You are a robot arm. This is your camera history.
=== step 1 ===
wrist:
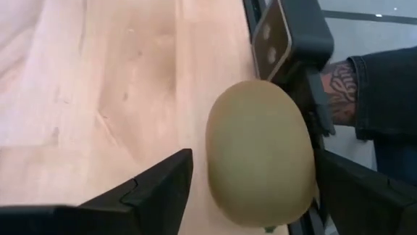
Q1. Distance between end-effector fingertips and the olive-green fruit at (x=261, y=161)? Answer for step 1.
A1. Looks like 0.014 metres.

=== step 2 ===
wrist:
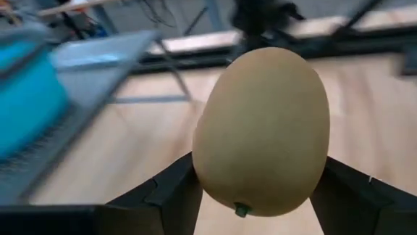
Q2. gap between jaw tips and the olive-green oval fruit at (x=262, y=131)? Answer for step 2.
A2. approx 0.039 metres

